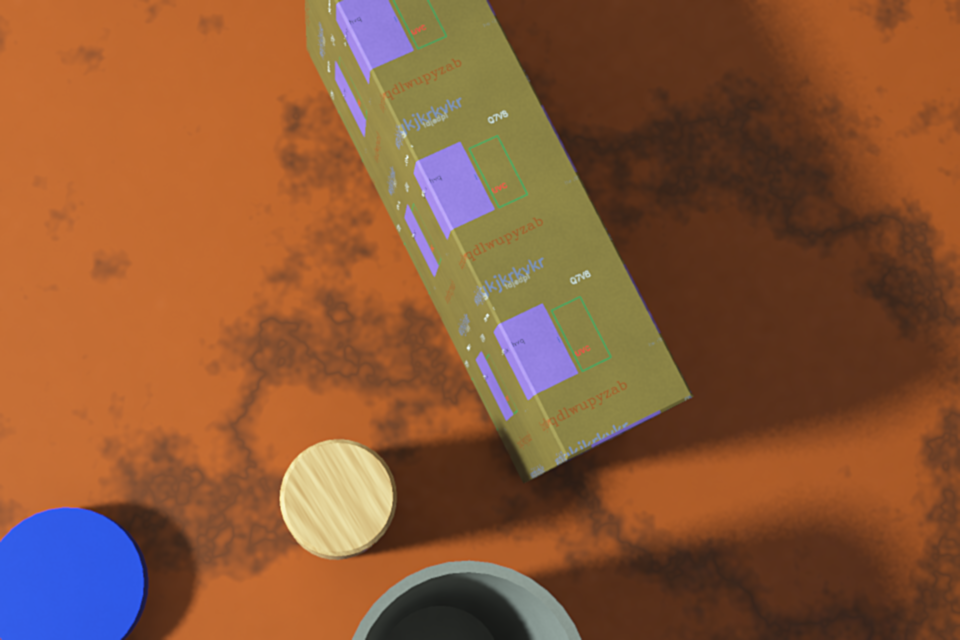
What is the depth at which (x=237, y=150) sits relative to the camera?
1.668 feet

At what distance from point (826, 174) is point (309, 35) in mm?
191

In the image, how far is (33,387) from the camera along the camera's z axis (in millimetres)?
487

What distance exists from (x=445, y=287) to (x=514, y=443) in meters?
0.056

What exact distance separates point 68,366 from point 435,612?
0.147 metres

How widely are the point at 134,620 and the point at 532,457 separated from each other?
137 mm

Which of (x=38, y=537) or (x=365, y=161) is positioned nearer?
(x=38, y=537)

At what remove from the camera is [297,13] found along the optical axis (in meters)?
0.520

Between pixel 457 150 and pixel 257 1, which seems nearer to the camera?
pixel 457 150

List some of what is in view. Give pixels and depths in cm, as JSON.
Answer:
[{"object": "box", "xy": [495, 223], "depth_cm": 41.7}]

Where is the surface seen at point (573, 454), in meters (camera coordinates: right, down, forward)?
(0.026, 0.037, 0.407)

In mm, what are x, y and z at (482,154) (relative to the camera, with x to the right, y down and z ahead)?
(1, -47, 420)

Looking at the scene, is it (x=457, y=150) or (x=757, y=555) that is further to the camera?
(x=757, y=555)

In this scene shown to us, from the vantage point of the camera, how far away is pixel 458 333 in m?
0.484

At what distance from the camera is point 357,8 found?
0.424 metres

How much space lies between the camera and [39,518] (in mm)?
466

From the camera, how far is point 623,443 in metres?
0.504

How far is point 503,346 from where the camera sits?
0.419 meters
